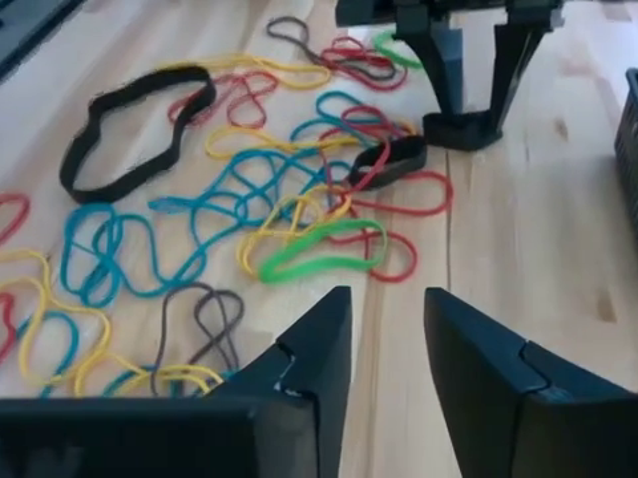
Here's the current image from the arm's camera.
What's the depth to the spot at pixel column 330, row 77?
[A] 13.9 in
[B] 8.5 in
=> A
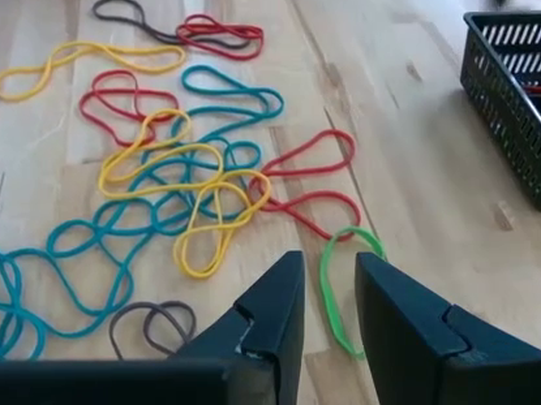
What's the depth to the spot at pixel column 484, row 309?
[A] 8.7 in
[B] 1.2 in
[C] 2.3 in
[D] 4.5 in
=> A
